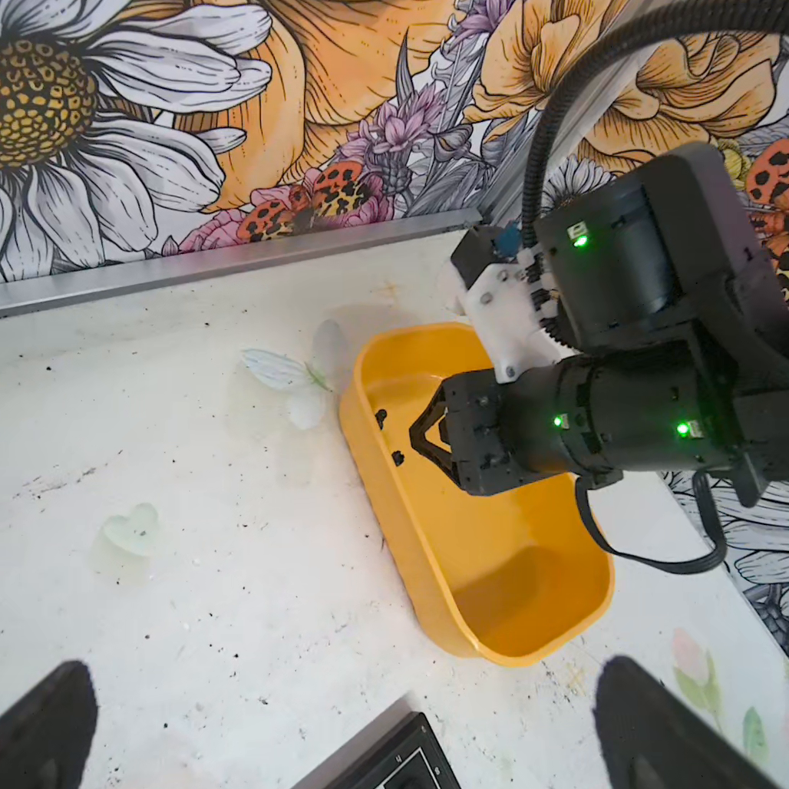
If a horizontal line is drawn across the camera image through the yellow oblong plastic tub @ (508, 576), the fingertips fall below it.
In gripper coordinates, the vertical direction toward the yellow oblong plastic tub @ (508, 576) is down.
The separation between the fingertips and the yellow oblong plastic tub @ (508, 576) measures 37.9 centimetres.
